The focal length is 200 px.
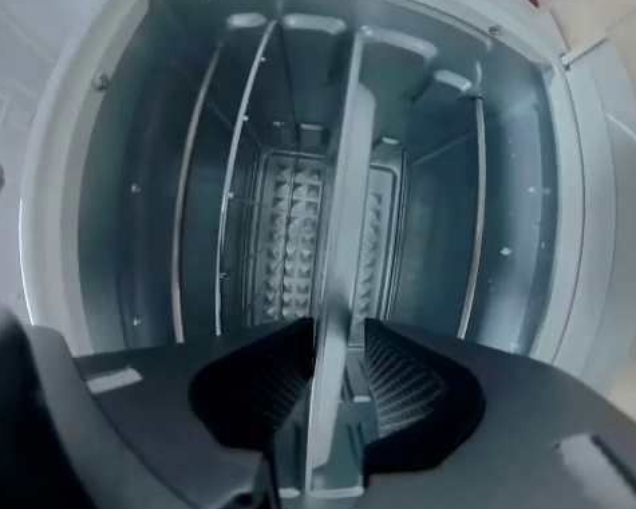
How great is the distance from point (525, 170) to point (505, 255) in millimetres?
55

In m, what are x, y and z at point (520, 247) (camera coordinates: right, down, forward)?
(0.119, 0.000, 0.087)

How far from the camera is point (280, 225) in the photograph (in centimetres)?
29.0

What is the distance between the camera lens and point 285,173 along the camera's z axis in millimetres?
276

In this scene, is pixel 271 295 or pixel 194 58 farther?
pixel 271 295

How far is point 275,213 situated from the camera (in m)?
0.29

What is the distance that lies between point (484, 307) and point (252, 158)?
0.29m

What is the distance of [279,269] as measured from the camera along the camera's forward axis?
0.30 m

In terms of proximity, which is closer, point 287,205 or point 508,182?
point 508,182

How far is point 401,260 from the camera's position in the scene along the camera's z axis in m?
0.28

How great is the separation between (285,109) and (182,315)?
0.18m

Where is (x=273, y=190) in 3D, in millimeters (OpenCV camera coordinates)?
(-65, -90, 281)

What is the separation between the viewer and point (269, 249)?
0.30 metres

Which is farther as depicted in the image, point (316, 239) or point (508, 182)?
point (316, 239)

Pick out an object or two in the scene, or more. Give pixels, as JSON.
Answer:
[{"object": "baking tray", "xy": [346, 289]}]

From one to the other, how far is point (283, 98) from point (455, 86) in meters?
0.13

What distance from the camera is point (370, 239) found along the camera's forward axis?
0.960ft

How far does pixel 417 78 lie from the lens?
88 mm
